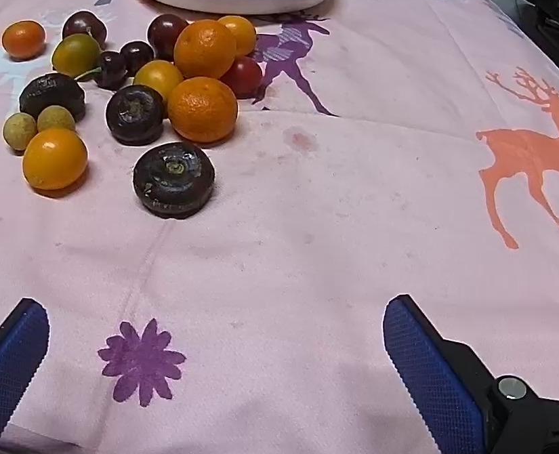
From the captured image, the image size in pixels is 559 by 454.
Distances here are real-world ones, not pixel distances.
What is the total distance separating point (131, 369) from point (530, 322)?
7.65 inches

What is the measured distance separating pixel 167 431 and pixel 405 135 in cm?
24.1

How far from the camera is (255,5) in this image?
367 mm

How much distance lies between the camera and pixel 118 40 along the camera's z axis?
13.54 inches

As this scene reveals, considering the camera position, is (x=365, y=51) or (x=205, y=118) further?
(x=365, y=51)

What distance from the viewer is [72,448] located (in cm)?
12.2

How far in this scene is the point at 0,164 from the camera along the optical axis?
0.727ft

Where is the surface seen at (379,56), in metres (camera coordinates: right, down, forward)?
(0.100, -0.159, 0.367)

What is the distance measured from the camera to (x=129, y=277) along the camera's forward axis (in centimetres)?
17.4

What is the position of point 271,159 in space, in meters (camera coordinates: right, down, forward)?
(-0.005, -0.041, 0.252)

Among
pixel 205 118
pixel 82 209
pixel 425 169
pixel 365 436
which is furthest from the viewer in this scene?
pixel 425 169

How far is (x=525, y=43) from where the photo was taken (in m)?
0.44

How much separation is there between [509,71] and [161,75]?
35.9 centimetres

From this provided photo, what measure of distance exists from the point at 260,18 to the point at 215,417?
1.269ft

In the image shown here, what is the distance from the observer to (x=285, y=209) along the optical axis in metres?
0.22

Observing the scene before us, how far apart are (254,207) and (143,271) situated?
0.07 m

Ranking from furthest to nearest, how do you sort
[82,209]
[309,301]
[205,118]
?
[205,118] → [82,209] → [309,301]

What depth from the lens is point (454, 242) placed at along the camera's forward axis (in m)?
0.22

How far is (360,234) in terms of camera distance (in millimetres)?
218

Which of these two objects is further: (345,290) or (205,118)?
(205,118)

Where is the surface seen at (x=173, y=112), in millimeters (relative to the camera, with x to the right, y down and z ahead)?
(-63, -69, 240)

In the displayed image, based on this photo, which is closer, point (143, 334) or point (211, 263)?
point (143, 334)

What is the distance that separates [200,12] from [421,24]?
262 mm
